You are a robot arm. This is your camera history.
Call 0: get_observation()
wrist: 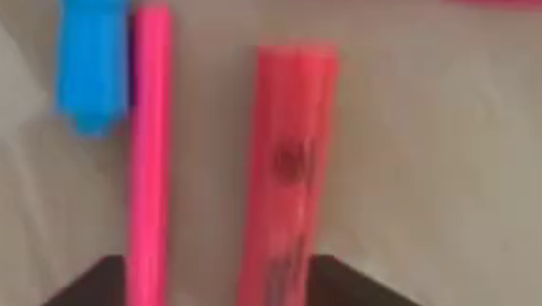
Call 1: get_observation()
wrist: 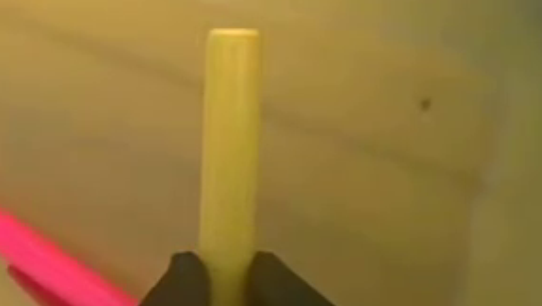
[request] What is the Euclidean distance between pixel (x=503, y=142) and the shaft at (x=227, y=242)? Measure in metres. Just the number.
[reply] 0.10
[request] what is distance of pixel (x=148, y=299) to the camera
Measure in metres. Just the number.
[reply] 0.08
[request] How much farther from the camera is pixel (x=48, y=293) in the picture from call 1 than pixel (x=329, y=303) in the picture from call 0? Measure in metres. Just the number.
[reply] 0.07
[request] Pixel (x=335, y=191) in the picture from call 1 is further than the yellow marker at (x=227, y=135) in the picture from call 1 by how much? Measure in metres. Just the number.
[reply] 0.07
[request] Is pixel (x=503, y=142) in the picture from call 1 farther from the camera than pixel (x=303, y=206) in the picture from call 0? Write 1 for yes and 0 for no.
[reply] 1
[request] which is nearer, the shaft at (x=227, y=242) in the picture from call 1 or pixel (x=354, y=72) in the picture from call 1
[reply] shaft at (x=227, y=242) in the picture from call 1
